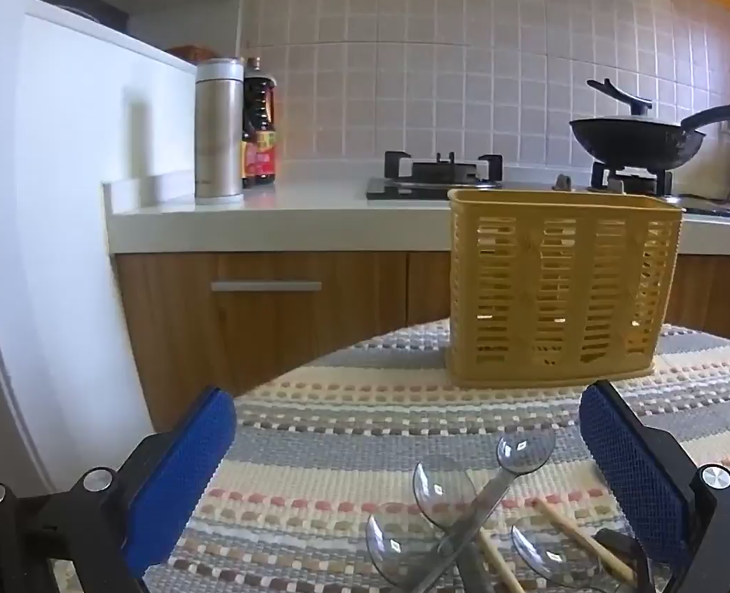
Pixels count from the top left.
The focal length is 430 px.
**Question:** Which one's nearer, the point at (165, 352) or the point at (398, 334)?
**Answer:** the point at (398, 334)

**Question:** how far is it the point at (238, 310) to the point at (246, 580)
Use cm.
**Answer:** 40 centimeters

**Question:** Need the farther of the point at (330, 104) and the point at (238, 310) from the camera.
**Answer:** the point at (330, 104)

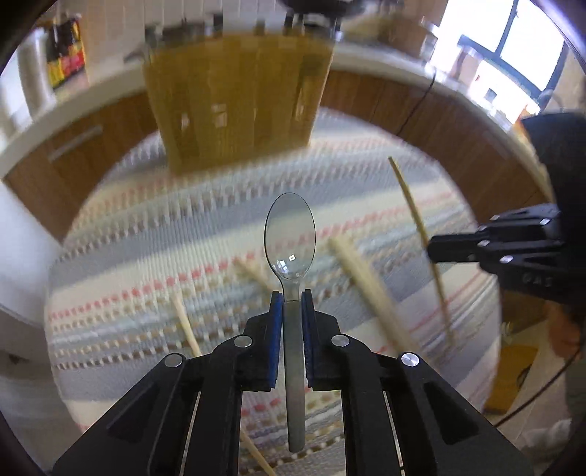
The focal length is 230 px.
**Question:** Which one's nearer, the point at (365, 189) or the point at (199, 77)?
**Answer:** the point at (199, 77)

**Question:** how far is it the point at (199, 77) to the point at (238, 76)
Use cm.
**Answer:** 3 centimeters

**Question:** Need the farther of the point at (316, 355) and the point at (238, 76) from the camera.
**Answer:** the point at (238, 76)

